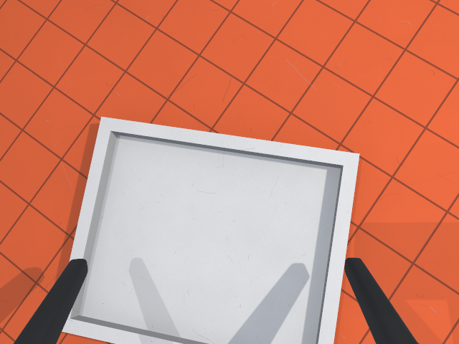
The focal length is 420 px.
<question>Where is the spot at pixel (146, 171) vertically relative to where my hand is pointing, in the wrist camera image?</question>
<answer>17 mm up.</answer>
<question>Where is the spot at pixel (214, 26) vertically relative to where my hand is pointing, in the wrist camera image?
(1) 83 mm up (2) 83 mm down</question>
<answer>(1) 83 mm up</answer>
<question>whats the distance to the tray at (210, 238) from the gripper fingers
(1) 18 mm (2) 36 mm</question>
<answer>(2) 36 mm</answer>
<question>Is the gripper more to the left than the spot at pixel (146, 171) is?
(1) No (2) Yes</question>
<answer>(1) No</answer>
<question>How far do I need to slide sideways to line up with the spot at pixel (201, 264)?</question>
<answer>8 mm left.</answer>
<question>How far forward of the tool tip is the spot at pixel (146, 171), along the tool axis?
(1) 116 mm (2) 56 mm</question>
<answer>(2) 56 mm</answer>
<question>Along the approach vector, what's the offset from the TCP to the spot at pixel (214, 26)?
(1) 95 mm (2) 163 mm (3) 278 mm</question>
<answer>(1) 95 mm</answer>
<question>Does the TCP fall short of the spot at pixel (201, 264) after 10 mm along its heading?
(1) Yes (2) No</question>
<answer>(1) Yes</answer>
